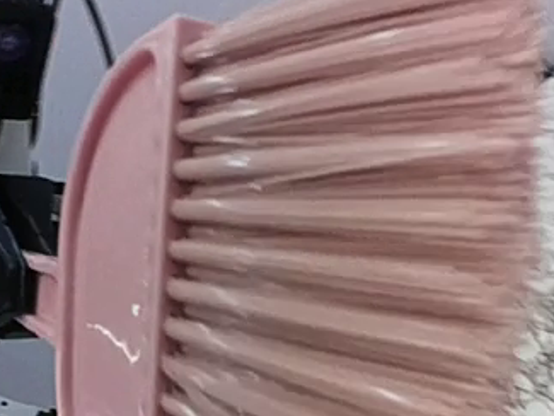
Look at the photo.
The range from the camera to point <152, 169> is 3.7 in.
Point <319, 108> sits 2.8 in from the camera.
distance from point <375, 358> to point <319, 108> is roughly 1.2 in
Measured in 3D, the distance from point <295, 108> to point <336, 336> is 1.1 in.
